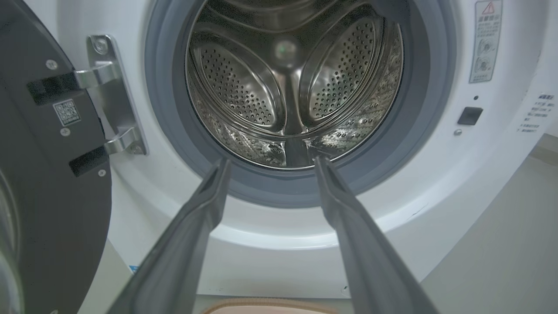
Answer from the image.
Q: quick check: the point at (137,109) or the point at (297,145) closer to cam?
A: The point at (137,109)
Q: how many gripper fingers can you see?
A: two fingers
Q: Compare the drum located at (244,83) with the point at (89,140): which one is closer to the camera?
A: The point at (89,140)
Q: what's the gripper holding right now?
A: nothing, it's empty
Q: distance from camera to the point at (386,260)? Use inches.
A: About 2.3 inches
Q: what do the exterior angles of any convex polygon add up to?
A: they always add up to 360 degrees, taking one at each corner.
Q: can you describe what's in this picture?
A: a gripper with its jaws apart is in front of a white front-loading washing machine whose door is open, showing an empty-looking metal drum.
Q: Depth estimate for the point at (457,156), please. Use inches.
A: About 11.0 inches
